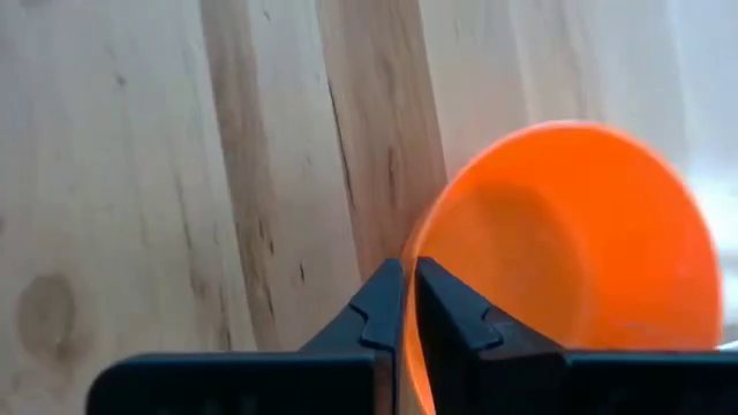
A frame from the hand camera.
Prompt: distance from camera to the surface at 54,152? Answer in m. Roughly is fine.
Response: 0.13 m.

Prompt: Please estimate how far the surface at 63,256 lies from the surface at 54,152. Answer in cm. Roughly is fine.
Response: About 4 cm.

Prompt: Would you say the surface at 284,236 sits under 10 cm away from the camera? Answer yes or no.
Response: no

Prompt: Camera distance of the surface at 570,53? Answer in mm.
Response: Around 174 mm.

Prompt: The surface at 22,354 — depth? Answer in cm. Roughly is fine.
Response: Around 12 cm.

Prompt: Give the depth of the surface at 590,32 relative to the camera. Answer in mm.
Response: Approximately 177 mm.

